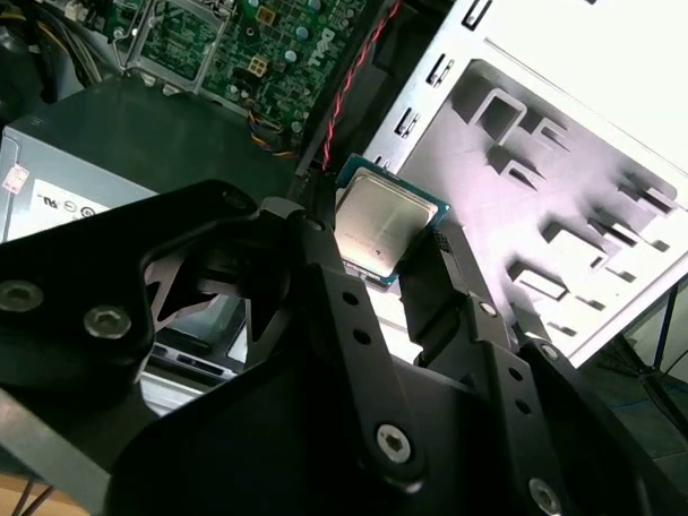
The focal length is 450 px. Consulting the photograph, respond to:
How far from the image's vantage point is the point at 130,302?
7.1cm

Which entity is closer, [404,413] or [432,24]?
[404,413]

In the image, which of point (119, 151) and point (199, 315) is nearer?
point (119, 151)

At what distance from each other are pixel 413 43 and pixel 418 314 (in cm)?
10.8

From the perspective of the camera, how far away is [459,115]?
323 mm

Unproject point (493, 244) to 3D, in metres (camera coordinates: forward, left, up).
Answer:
(0.399, -0.134, 0.012)

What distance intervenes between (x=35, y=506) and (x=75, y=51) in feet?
1.639

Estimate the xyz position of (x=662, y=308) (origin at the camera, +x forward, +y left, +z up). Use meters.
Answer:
(1.326, -0.950, -0.150)

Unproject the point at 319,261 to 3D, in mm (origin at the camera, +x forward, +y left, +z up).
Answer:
(100, 5, -1)

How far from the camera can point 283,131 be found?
0.331m

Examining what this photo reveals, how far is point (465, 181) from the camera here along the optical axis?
0.367 metres

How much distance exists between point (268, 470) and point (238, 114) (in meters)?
0.310

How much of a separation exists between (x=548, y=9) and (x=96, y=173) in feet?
0.983

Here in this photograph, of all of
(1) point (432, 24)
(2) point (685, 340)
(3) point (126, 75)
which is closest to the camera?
(1) point (432, 24)

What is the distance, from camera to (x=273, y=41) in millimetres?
298

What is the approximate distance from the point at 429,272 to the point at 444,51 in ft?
0.268

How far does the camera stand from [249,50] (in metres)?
0.301

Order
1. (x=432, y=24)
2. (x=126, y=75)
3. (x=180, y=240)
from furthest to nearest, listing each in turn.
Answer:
(x=126, y=75) → (x=432, y=24) → (x=180, y=240)

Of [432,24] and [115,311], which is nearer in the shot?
[115,311]

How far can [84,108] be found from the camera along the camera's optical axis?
23.1 cm

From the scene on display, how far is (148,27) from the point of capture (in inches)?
10.97

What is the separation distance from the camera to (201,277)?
0.341 ft
